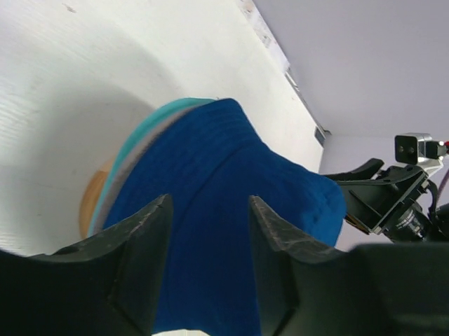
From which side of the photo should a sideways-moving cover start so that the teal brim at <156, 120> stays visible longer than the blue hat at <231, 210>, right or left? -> Right.
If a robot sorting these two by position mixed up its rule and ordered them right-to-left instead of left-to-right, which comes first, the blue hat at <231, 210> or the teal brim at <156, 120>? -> The blue hat.
